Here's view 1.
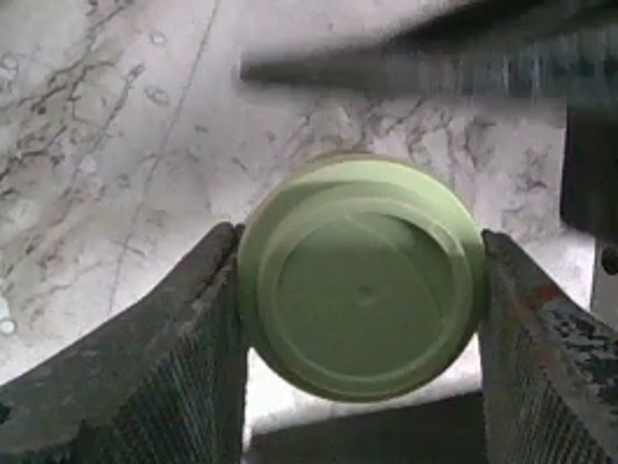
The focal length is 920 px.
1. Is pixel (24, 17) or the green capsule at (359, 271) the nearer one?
The green capsule at (359, 271), it seems.
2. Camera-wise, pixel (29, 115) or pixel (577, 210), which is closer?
It looks like pixel (577, 210) is nearer.
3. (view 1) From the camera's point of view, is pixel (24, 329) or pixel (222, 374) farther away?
Pixel (24, 329), I'd say.
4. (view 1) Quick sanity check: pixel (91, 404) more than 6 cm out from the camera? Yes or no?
Yes
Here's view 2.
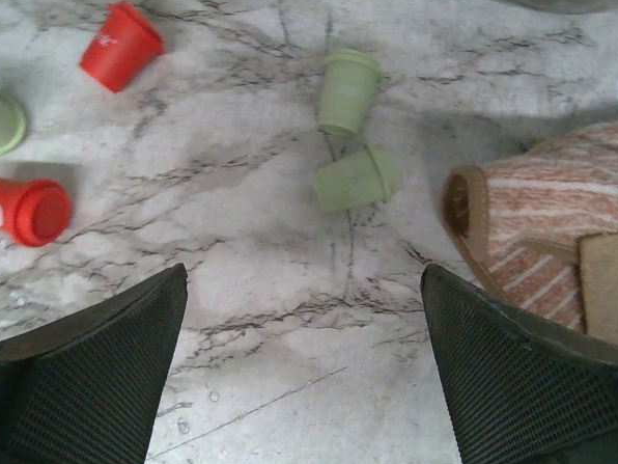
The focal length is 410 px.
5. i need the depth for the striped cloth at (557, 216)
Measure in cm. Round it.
20 cm, roughly.
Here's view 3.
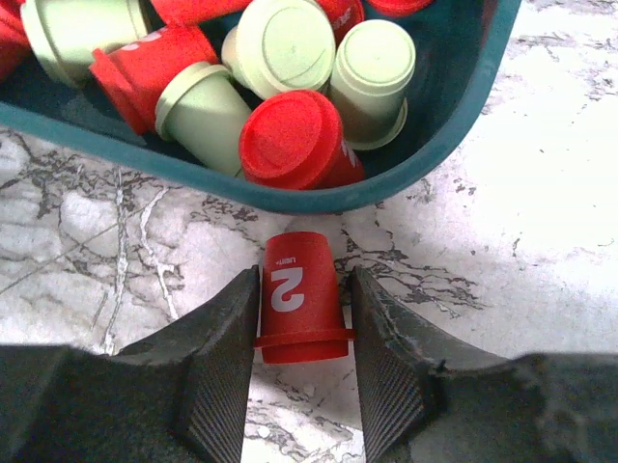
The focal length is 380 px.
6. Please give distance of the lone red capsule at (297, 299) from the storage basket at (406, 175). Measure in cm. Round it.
Best guess: 5 cm.
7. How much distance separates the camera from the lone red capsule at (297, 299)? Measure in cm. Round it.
About 12 cm.
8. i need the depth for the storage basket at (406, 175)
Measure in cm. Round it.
Depth: 9 cm.
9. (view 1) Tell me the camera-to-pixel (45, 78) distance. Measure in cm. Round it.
Estimated at 30 cm.
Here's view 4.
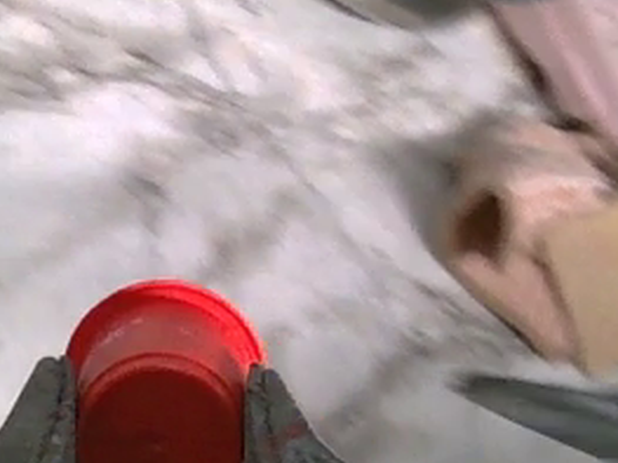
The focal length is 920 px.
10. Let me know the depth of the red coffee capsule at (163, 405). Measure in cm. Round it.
Looks like 13 cm.
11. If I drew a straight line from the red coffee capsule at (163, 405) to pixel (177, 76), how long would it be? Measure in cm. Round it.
Close to 36 cm.
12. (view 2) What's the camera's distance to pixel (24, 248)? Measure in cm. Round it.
Estimated at 23 cm.
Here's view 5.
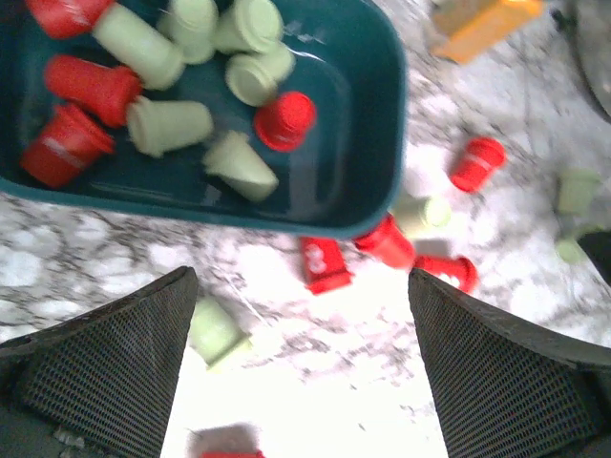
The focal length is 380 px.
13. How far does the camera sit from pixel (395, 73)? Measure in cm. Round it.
It's 25 cm away.
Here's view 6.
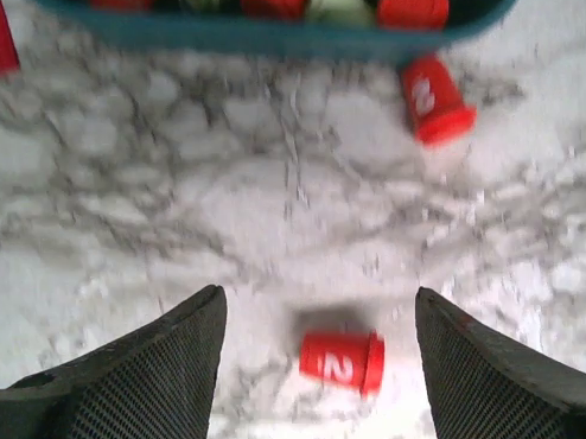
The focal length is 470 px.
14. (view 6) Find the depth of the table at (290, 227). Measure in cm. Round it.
Approximately 27 cm.
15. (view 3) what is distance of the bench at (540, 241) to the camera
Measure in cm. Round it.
Its depth is about 15 cm.
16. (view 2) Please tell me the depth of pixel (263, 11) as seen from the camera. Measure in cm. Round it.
Around 26 cm.
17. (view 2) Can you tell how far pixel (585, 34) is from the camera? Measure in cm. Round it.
Close to 28 cm.
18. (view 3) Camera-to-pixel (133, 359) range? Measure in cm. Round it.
I'd estimate 7 cm.
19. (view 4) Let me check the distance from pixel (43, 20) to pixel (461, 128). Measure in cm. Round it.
30 cm
